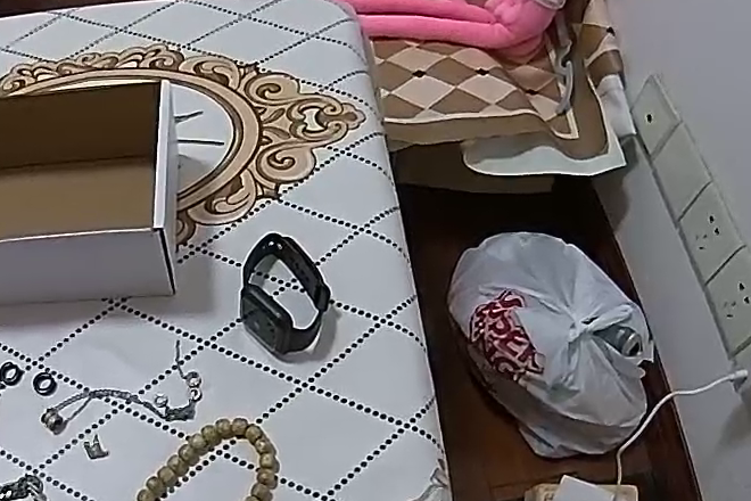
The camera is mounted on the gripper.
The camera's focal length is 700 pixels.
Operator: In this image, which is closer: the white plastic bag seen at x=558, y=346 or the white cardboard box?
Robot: white cardboard box
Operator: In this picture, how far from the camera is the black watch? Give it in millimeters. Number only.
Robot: 392
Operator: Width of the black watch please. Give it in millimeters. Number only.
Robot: 64
